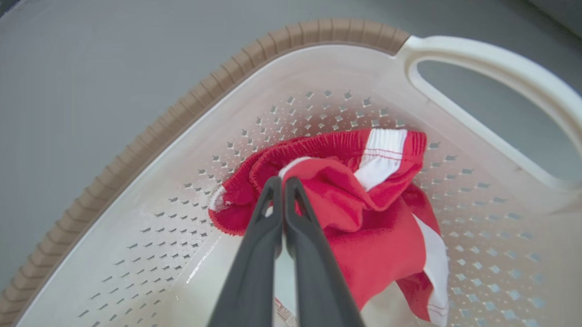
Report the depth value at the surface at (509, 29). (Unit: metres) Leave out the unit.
0.323

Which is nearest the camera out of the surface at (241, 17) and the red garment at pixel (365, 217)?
red garment at pixel (365, 217)

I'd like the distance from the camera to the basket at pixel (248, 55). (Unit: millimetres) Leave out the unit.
136

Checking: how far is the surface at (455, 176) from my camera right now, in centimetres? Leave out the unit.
15.2

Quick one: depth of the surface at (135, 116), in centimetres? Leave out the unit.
30.8

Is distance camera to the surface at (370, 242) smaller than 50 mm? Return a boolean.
False

